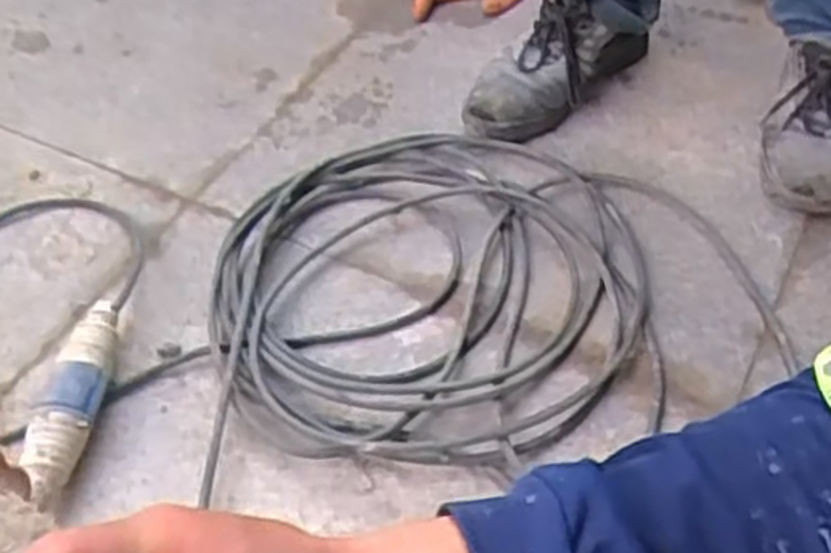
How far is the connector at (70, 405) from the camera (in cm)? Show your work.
Endpoints: (112, 301), (33, 503)
True size: about 18.9 cm
Size in pixels = sqrt((112 - 33)^2 + (503 - 301)^2) = 217 px
Focal length: about 990 px
Distance = focal length * true size / size in pixels = 990 * 18.9 / 217 = 86.2 cm
